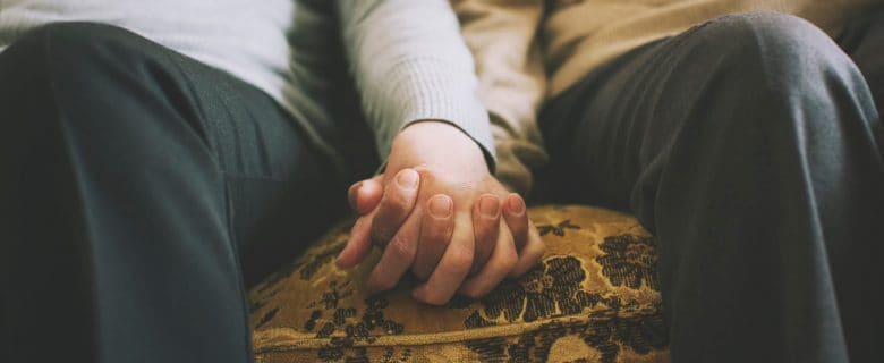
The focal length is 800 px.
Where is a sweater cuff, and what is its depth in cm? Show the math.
Location: (433, 103)
Endpoints: (389, 89), (490, 124)
Span in the image = sqrt((490 - 389)^2 + (124 - 89)^2) = 107 px
Real span ≈ 8.5 cm
Depth = focal length * real span / span in the image = 800 * 8.5 / 107 = 63.6 cm
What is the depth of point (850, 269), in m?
0.427
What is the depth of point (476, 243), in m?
0.524
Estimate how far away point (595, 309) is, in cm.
51.6
